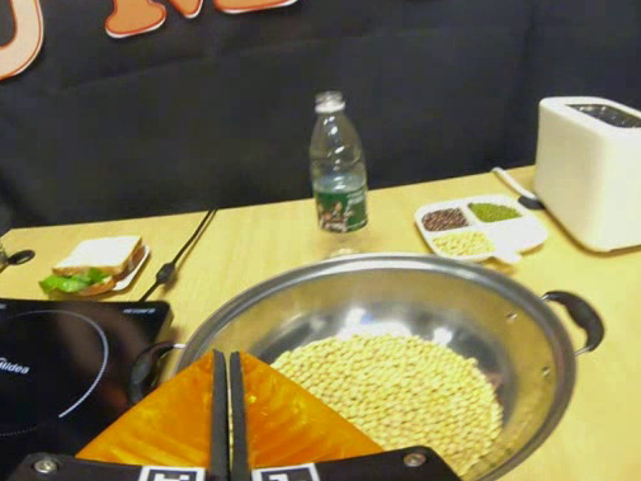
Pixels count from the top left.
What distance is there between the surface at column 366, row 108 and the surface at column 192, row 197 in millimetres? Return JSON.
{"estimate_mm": 376}
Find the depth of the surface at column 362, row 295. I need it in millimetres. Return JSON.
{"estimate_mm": 356}
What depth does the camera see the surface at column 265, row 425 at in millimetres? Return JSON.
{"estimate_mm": 105}
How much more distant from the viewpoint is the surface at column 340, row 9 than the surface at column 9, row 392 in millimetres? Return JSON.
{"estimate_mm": 346}
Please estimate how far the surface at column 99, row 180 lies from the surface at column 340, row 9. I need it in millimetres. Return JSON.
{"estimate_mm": 586}
